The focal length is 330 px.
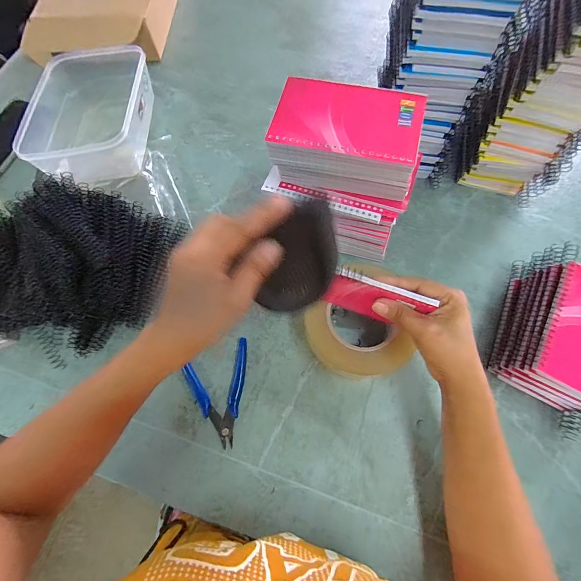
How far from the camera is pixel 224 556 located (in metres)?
0.239

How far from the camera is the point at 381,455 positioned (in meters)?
0.371

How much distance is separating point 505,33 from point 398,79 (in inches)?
3.94

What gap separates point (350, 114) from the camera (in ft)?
0.969

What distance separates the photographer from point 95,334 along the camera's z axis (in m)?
0.422

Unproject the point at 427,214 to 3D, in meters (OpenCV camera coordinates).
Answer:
(0.197, -0.109, 0.474)

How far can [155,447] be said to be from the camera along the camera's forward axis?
0.377 m

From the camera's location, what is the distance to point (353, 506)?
13.76 inches

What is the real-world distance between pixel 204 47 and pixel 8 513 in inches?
30.71

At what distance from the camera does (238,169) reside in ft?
1.693

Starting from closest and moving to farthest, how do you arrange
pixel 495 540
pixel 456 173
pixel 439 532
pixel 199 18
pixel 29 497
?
pixel 29 497, pixel 495 540, pixel 439 532, pixel 456 173, pixel 199 18

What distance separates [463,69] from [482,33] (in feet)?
0.115

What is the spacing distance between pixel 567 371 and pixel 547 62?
310 mm

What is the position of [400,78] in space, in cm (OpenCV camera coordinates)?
(12.2, -23.5, 36.4)

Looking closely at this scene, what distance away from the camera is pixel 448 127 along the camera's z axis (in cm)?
41.7

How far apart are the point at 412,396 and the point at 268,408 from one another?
171 millimetres

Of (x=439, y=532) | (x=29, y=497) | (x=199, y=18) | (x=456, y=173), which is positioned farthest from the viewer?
(x=199, y=18)

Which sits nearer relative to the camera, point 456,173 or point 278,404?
point 278,404

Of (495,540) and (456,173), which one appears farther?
(456,173)

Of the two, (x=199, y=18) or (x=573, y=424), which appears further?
(x=199, y=18)

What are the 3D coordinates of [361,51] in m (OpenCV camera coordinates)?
(0.136, -0.459, 0.628)

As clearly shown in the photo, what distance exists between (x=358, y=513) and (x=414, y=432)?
10.5 cm

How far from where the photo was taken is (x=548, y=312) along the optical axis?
336 mm
